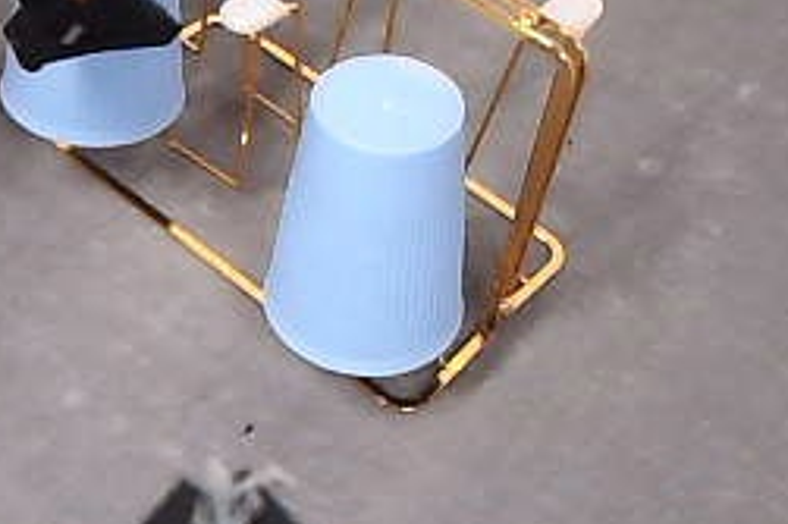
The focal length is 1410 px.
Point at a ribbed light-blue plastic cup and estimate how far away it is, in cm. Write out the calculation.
Position in the image: (365, 290)
Opposite edges: (364, 58), (364, 374)
Span in pixels = 374 - 58 = 316 px
Physical span ≈ 12.5 cm
Distance = focal length · physical span / span in pixels = 1410 · 12.5 / 316 = 55.8 cm
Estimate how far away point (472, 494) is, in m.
0.576
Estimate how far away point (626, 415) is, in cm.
60.4
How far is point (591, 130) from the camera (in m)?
0.707
